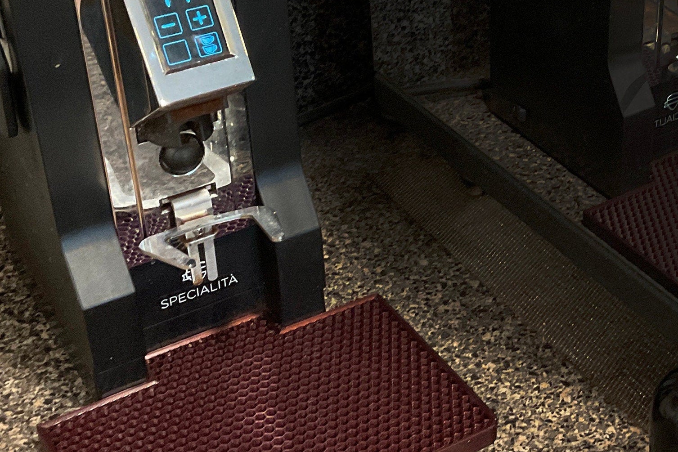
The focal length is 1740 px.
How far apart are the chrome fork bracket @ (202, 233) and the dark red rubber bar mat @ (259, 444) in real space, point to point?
109 mm.

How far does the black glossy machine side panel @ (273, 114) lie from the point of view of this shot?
885 mm.

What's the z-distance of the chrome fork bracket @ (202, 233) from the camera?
872 mm.

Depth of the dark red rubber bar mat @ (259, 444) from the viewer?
872 mm.

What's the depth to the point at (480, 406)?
887 mm.

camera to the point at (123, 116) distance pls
834 mm.

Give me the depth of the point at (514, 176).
974 mm.

